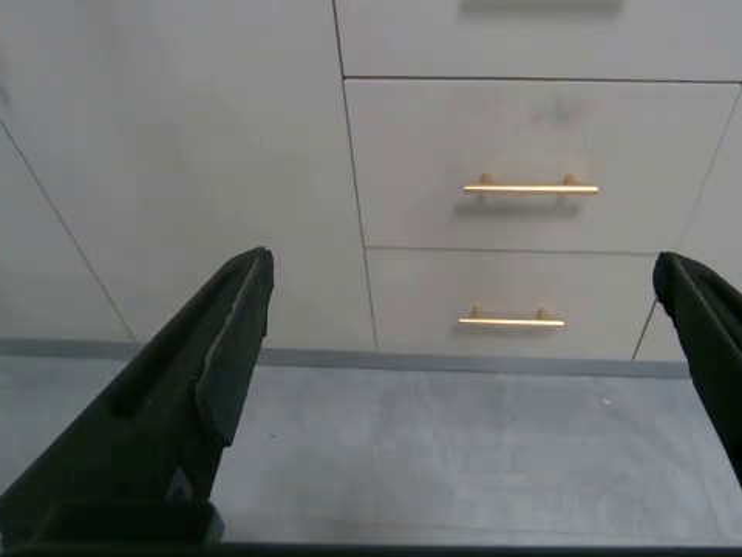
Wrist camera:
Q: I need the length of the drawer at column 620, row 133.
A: 36.8 cm.
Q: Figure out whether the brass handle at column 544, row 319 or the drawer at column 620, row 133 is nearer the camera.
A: The drawer.
